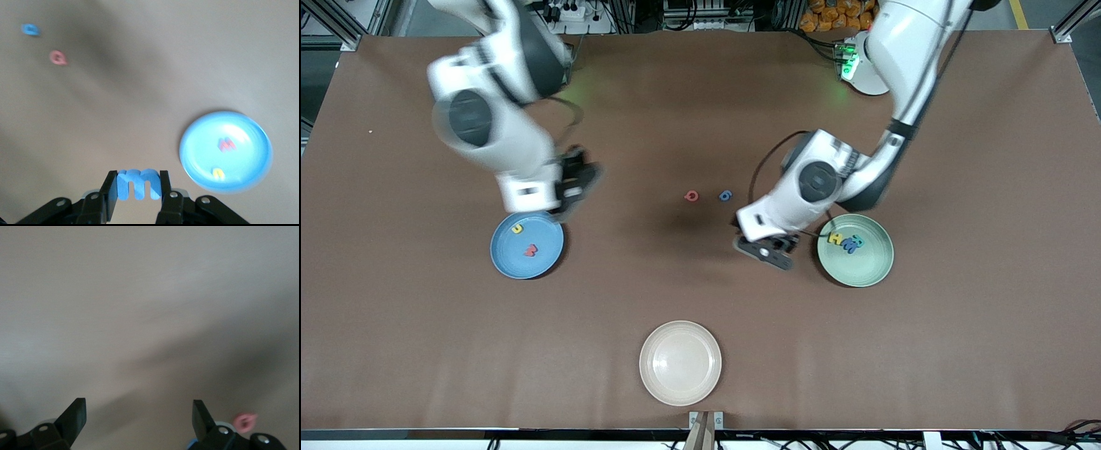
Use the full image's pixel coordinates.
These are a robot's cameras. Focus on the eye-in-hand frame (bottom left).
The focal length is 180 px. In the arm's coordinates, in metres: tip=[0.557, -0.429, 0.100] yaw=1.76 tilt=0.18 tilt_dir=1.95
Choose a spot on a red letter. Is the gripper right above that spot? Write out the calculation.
Red letter: pixel (245, 421)
Going straight down, the gripper lands at: (131, 378)
Error right in the image ≈ 0.189 m
Error up in the image ≈ -0.088 m
Image right, in the arm's axes = (cos(yaw), sin(yaw)) = (cos(1.76), sin(1.76)) = (-0.188, 0.982)
Image up, in the arm's axes = (-sin(yaw), cos(yaw)) = (-0.982, -0.188)
Move = error right × image right + error up × image up = 0.189 × (-0.188, 0.982) + (-0.088) × (-0.982, -0.188) = (0.051, 0.202) m
New position = tip + move = (0.557, -0.429) + (0.051, 0.202) = (0.608, -0.227) m
Length of the move = √(0.051² + 0.202²) = 0.208 m
Lined up (within 0.02 m)? 0.208 ≥ 0.02, so no
